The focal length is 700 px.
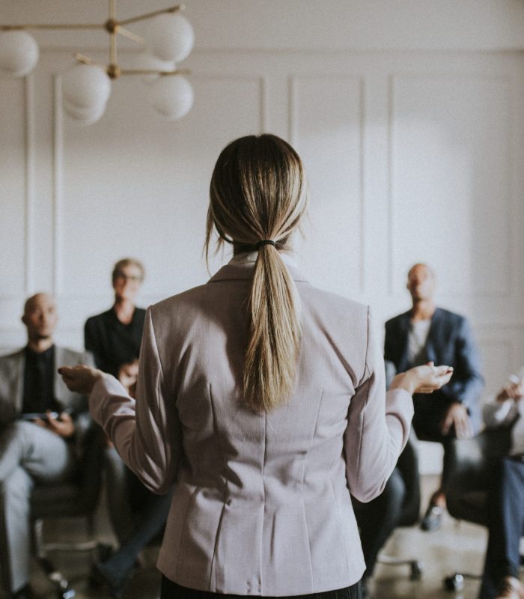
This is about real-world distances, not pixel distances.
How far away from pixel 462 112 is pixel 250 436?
5.07 meters

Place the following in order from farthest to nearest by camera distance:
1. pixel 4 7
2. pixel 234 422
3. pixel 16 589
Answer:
pixel 4 7 > pixel 16 589 > pixel 234 422

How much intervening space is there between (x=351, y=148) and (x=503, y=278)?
1612 mm

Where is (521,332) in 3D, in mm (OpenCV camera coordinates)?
(2066, 265, 5547)

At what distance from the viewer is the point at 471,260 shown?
5617mm

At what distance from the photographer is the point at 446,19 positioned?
18.1ft

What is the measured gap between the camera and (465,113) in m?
5.60

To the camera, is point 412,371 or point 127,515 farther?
point 127,515

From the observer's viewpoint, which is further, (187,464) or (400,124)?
(400,124)

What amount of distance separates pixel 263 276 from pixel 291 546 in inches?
17.3

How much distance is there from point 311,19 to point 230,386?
4.96 meters

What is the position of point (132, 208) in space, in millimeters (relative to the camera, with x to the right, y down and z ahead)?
(-1013, -714, 5465)

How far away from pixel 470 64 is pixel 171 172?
2.54 metres

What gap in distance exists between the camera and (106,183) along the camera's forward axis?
545 cm

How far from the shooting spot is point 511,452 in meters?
3.21

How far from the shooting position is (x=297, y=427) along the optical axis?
3.65 ft

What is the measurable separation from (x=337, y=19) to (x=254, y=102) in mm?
923

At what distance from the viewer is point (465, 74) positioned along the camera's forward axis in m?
5.57

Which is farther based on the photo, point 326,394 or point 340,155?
point 340,155

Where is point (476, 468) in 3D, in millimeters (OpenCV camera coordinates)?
(979, 771, 3180)

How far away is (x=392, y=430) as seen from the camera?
1295 millimetres

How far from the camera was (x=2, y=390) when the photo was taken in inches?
139

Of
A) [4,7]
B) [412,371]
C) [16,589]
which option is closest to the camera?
[412,371]
